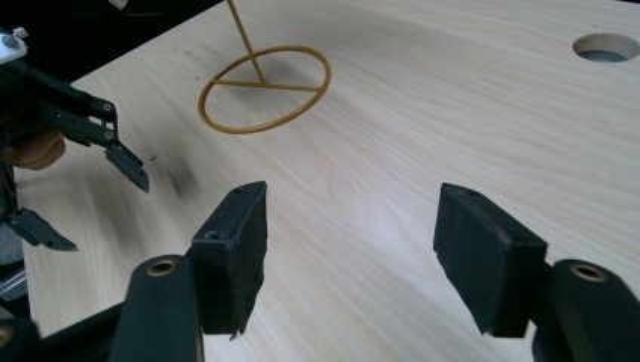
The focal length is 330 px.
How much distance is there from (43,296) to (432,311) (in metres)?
0.30

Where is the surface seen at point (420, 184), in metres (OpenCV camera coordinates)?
(0.076, 0.002, 0.246)

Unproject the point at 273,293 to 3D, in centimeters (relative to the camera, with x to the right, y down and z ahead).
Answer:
(-3.0, 7.5, 22.1)

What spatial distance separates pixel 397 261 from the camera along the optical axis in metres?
0.21

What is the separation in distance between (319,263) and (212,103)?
0.825ft

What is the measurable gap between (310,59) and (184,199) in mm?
221

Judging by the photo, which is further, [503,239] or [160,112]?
[160,112]

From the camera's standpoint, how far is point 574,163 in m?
0.23

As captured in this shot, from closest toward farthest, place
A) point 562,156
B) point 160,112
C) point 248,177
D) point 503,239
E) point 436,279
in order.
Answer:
point 503,239, point 436,279, point 562,156, point 248,177, point 160,112

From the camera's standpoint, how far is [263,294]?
0.729 ft

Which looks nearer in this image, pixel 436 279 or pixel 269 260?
pixel 436 279

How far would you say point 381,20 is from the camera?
416 mm

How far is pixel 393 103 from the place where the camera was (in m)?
0.31

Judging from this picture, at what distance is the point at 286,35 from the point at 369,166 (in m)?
0.28

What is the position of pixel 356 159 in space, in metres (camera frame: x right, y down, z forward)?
(0.032, -0.019, 0.277)

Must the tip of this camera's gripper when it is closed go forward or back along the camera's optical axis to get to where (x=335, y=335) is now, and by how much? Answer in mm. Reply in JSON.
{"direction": "forward", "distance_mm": 83}

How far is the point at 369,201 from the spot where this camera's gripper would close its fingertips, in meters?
0.14

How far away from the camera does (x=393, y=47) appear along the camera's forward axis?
14.59 inches

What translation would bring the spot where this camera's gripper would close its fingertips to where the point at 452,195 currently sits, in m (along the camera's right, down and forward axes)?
(0.028, -0.005, -0.022)

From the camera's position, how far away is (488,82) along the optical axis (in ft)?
0.97

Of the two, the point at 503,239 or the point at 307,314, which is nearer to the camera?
the point at 503,239

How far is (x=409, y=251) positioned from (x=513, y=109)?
0.16 metres

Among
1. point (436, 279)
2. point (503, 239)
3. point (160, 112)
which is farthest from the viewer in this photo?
point (160, 112)

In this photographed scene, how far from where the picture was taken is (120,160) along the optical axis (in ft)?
0.79

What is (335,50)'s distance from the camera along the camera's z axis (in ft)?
1.30

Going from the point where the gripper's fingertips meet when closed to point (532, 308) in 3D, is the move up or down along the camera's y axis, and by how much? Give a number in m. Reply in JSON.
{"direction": "down", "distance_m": 0.019}

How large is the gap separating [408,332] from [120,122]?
1.325ft
